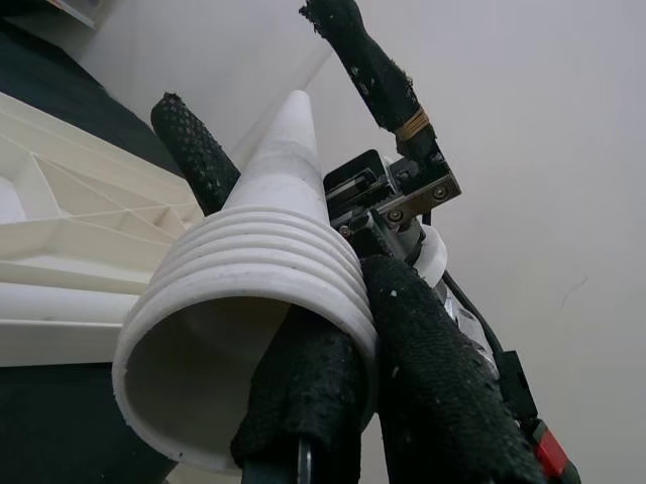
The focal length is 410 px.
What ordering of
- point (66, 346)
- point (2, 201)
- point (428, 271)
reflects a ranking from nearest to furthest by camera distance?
point (428, 271), point (66, 346), point (2, 201)

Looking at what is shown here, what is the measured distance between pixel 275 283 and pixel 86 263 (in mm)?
345

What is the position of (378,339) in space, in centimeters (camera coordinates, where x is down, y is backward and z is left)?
(1.6, -6.8, -0.9)

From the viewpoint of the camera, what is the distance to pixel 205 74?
86.2 cm

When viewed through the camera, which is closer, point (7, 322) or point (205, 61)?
point (7, 322)

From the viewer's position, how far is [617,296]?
1.967 ft

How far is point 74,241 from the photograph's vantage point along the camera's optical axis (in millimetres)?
341

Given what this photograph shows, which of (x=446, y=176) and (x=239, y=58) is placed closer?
(x=446, y=176)

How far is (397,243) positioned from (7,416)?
0.721ft

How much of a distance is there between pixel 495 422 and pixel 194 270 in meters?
0.05

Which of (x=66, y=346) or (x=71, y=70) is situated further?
(x=71, y=70)

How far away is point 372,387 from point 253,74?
883 mm

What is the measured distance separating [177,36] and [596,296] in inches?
36.29

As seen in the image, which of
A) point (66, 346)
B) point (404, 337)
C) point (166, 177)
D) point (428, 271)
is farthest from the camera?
point (166, 177)

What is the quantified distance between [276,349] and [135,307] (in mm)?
24

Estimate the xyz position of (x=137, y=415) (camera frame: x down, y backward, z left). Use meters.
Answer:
(0.029, -0.068, 0.031)

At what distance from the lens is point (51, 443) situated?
8.59 inches

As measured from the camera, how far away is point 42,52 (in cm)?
81.8

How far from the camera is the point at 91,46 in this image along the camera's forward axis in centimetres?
88.3

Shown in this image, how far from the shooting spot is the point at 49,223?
1.059 ft

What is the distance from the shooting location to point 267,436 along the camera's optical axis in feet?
0.20

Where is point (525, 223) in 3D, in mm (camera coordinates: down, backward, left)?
(-30, -639, -314)

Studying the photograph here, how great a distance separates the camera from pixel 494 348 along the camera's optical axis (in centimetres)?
23.0
